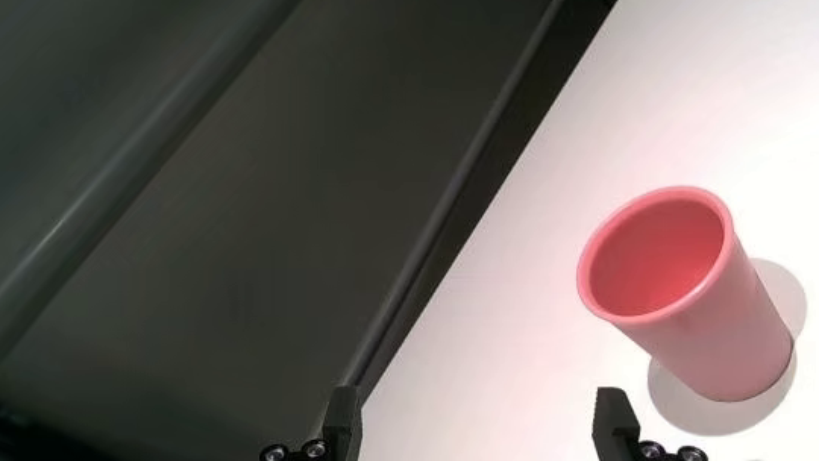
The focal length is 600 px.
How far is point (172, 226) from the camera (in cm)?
79.5
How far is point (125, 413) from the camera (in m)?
0.761
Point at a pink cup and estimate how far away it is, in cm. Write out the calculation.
Position in the image: (666, 273)
Edges: (629, 204), (728, 400)
Size in the image = sqrt((728 - 629)^2 + (400 - 204)^2) = 220 px
Physical size ≈ 9.7 cm
Distance = focal length * physical size / size in the image = 600 * 9.7 / 220 = 26.5 cm
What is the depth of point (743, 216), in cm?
32.8
